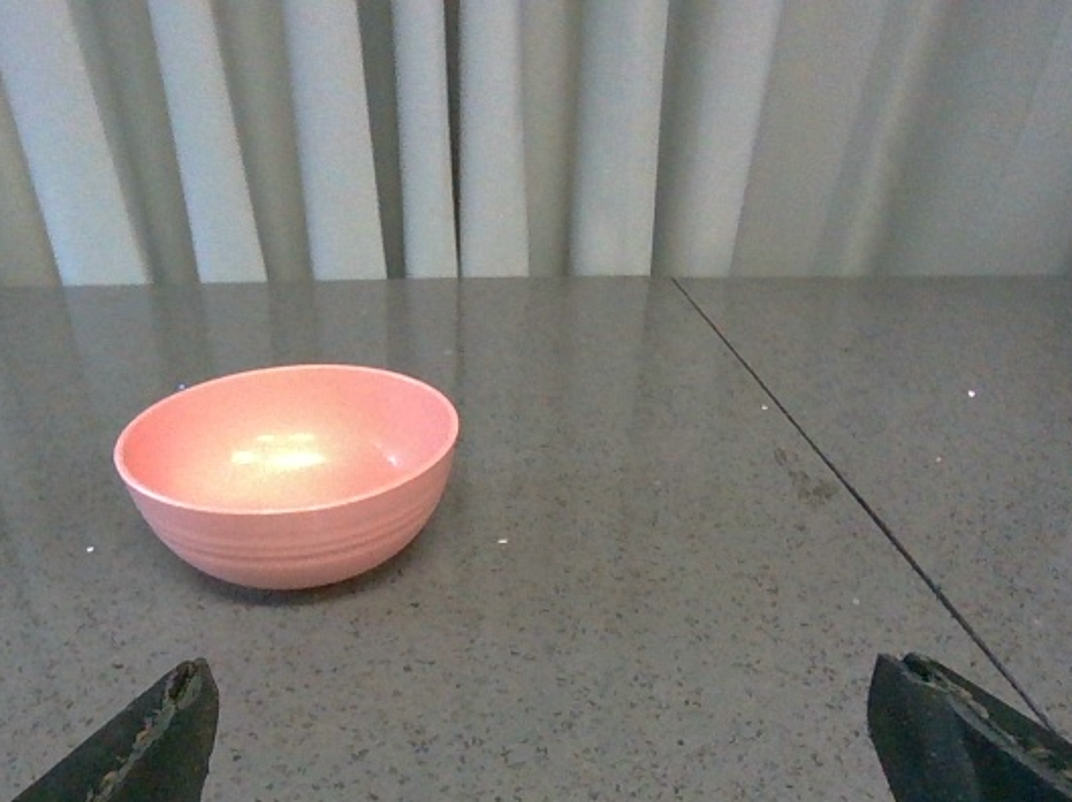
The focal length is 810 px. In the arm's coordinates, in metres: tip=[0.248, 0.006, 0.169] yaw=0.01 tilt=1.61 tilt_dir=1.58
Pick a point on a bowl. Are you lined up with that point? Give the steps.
Bowl: pixel (292, 474)
Where the gripper would land if it went straight down: below the image
Error right in the image ≈ -0.088 m
Error up in the image ≈ 0.270 m
Image right, in the arm's axes = (cos(yaw), sin(yaw)) = (cos(0.01), sin(0.01)) = (1.000, 0.010)
Image up, in the arm's axes = (-sin(yaw), cos(yaw)) = (-0.010, 1.000)
Move = error right * image right + error up * image up = -0.088 * (1.000, 0.010) + 0.270 * (-0.010, 1.000) = (-0.091, 0.269) m
Goal = tip + move = (0.248, 0.006) + (-0.091, 0.269) = (0.157, 0.275) m
Distance to move = sqrt((-0.091)^2 + 0.269^2) = 0.284 m
Lined up (within 0.02 m)? 0.284 >= 0.02, so no
